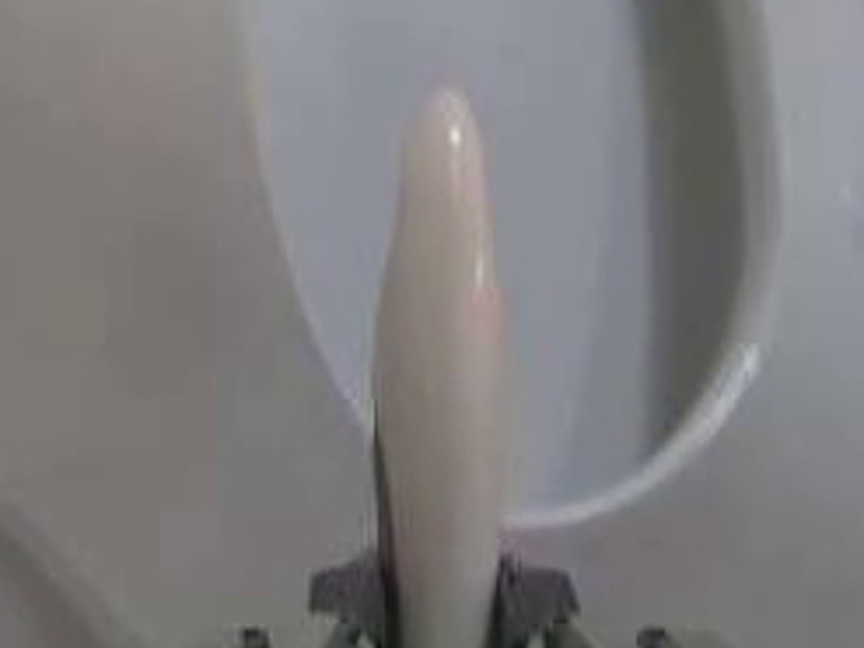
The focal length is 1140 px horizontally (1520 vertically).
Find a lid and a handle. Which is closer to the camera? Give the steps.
Lid: at (40, 159), depth ~ 25.5 cm
Handle: at (438, 341), depth ~ 19.0 cm
Compare the depths: 19.0 < 25.5
Answer: handle
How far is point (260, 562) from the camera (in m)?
0.278
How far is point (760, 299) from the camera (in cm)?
37.0
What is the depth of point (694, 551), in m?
0.346
